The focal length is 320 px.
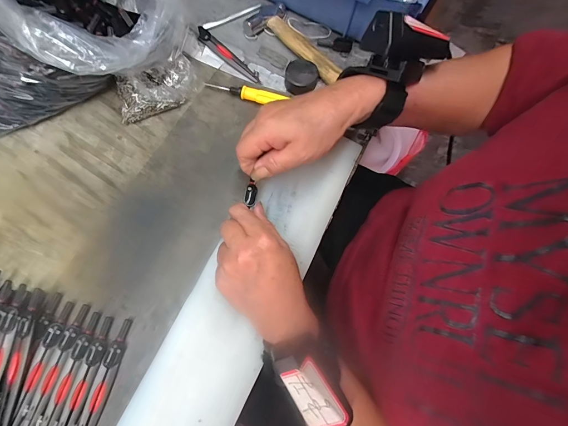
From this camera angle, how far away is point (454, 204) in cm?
25.0

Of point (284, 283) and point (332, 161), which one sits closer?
point (284, 283)

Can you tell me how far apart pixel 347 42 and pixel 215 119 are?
0.193 m

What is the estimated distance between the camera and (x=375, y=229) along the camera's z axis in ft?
1.334

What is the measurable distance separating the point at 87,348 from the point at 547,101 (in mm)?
415

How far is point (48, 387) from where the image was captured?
0.913 feet

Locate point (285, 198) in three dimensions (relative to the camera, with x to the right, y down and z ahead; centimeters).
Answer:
(0.0, -1.6, 35.2)

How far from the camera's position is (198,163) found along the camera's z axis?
363 millimetres

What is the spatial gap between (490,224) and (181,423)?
0.969 feet

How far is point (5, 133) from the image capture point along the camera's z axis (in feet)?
1.124

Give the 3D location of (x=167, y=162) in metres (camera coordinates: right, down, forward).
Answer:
(-0.135, -0.058, 0.361)

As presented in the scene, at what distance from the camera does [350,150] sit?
372 millimetres

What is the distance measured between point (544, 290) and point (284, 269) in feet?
0.556

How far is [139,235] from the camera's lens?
33.6 centimetres

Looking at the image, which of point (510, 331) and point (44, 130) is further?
point (44, 130)

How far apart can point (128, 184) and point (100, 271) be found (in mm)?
99

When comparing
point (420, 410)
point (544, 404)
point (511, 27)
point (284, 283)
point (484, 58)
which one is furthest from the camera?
point (511, 27)

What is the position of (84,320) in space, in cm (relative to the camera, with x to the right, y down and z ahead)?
(-19.5, 10.4, 29.8)

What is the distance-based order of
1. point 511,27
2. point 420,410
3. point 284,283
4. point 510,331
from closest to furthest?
1. point 510,331
2. point 420,410
3. point 284,283
4. point 511,27

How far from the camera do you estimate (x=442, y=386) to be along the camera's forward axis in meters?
0.210

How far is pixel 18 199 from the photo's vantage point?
0.332 m

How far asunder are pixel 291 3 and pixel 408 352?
0.424 metres

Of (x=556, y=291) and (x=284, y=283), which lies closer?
(x=556, y=291)
